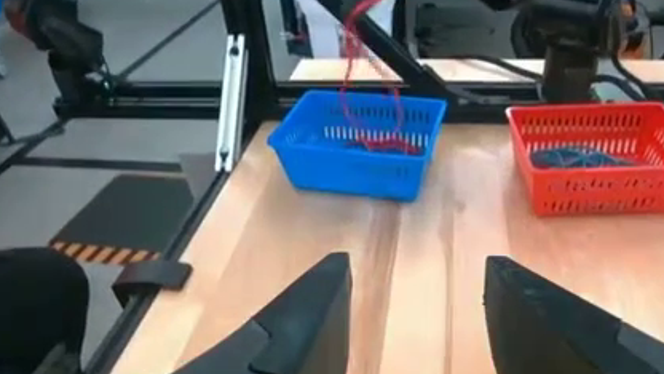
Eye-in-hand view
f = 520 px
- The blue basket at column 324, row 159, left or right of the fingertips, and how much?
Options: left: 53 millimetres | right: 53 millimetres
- left: 53 millimetres
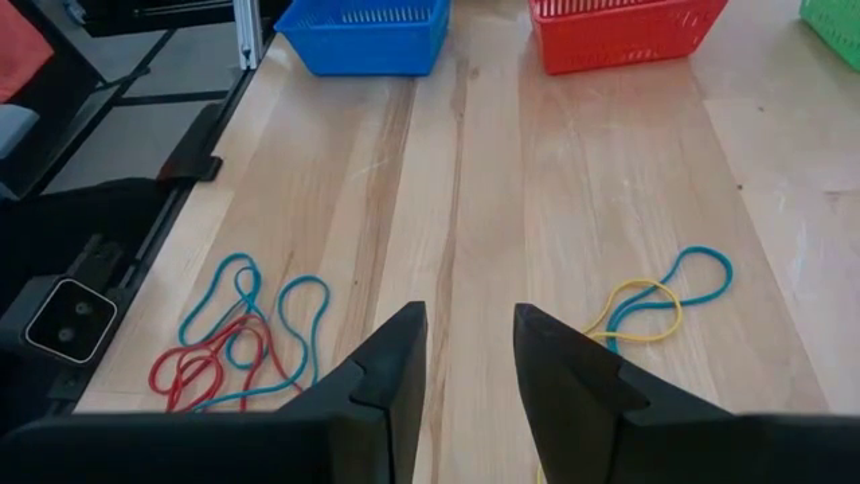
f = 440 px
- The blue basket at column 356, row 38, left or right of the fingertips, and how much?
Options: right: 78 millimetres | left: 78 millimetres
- left: 78 millimetres
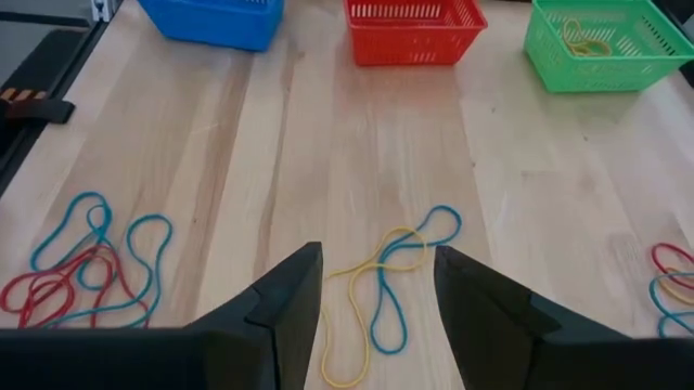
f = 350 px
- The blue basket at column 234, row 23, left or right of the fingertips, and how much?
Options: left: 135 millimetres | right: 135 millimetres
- left: 135 millimetres
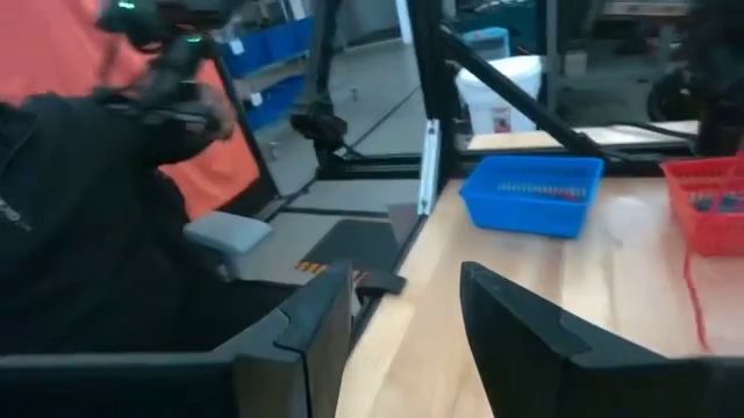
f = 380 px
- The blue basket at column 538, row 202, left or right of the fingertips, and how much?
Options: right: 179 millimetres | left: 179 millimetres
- right: 179 millimetres
